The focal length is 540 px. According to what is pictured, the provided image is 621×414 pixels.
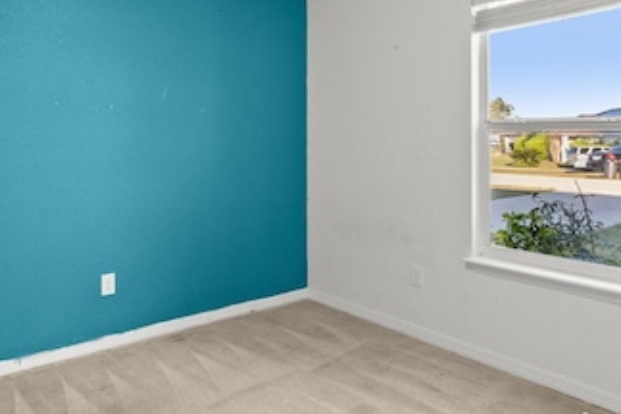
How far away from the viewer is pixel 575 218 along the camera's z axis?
9.65ft

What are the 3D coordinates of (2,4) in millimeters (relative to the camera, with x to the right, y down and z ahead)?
(-1680, -1102, 2790)

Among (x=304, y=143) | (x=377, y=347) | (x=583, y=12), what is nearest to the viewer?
(x=583, y=12)

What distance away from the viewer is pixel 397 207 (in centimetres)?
370

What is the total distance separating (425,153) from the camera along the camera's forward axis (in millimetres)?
3457

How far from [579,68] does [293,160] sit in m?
2.15

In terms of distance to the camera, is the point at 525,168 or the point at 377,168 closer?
the point at 525,168

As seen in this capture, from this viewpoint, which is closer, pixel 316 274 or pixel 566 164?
pixel 566 164

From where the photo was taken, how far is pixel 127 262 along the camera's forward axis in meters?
3.44

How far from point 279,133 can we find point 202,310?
1389mm

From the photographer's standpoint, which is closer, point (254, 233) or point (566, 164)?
point (566, 164)

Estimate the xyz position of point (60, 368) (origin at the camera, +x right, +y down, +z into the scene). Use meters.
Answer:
(-1.39, 0.87, 3.14)

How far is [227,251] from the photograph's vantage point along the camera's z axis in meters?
3.92

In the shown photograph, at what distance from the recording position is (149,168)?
3.47 m

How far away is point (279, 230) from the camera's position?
13.9 ft

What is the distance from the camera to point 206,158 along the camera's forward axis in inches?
147

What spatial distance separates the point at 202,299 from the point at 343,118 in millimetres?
1620

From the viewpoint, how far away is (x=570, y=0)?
105 inches

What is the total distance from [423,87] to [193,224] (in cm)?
178

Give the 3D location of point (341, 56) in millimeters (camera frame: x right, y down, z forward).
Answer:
(227, -1128, 3939)

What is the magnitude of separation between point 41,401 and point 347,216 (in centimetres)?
222

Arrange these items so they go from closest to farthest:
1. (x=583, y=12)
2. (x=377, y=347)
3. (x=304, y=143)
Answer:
(x=583, y=12) < (x=377, y=347) < (x=304, y=143)

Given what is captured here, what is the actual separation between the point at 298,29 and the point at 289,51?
20 cm
